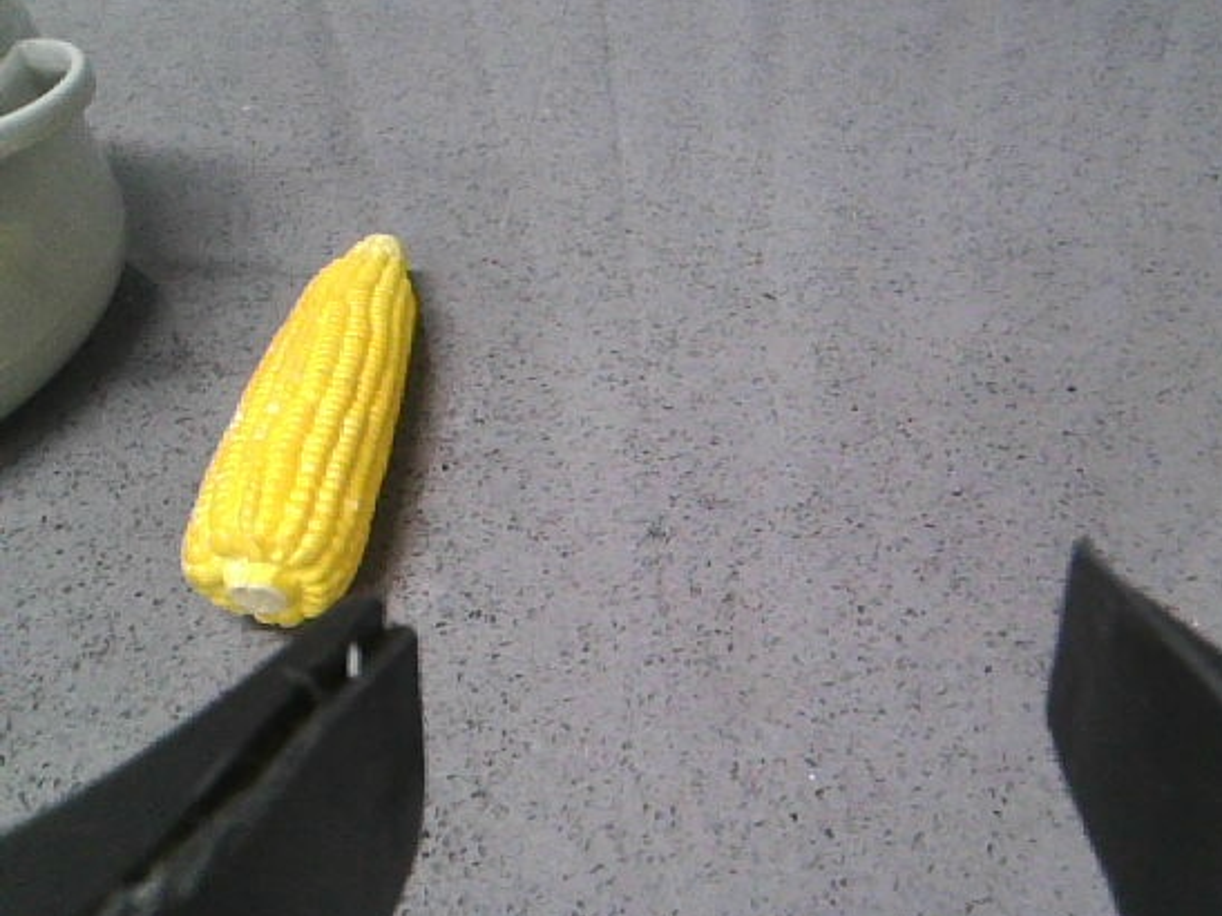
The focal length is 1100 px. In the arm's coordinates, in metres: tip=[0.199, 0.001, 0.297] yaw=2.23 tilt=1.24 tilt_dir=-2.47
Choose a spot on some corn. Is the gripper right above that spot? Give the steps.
Corn: pixel (280, 519)
Where the gripper would land: below the image
Gap right in the image ≈ -0.136 m
Gap up in the image ≈ 0.151 m
Image right, in the arm's axes = (cos(yaw), sin(yaw)) = (cos(2.23), sin(2.23)) = (-0.612, 0.790)
Image up, in the arm's axes = (-sin(yaw), cos(yaw)) = (-0.790, -0.612)
Move = gap right × image right + gap up × image up = -0.136 × (-0.612, 0.790) + 0.151 × (-0.790, -0.612) = (-0.036, -0.200) m
Target = tip + move = (0.199, 0.001) + (-0.036, -0.200) = (0.163, -0.199) m
Distance to move = √((-0.036)² + (-0.200)²) = 0.203 m
Lined up (within 0.02 m)? 0.203 ≥ 0.02, so no
